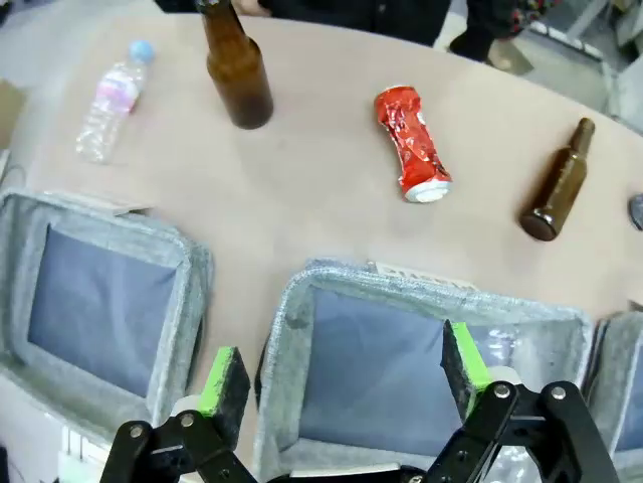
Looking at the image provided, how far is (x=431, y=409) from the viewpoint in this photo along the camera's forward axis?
35.4 cm

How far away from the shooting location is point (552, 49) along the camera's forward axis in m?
1.458

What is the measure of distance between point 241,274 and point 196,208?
91 mm

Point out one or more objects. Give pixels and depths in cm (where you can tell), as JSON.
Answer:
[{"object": "red can", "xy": [412, 145], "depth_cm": 36.2}, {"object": "brown bottle", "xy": [236, 69], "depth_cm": 29.4}, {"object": "Plastic basket", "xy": [301, 302]}]

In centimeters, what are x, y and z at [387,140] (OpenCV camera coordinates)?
(7.4, -12.2, 40.3)

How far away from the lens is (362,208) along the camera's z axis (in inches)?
15.37

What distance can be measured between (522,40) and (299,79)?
1.713 m

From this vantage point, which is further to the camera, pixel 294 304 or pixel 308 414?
pixel 308 414

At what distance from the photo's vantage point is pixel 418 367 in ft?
1.181

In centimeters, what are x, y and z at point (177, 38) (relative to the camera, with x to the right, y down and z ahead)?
(-20.3, -29.1, 42.5)

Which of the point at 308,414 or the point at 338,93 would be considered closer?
the point at 308,414

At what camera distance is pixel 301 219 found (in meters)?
0.388

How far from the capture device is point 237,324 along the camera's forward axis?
1.220 ft

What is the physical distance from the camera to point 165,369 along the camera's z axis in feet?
0.957

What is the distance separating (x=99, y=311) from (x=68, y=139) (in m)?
0.244

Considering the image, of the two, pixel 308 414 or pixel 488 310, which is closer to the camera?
pixel 488 310

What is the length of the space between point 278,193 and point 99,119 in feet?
0.864

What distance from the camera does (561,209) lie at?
344 mm
